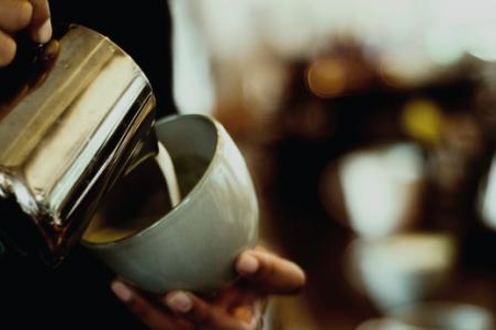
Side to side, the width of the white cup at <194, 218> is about 9.3 centimeters.
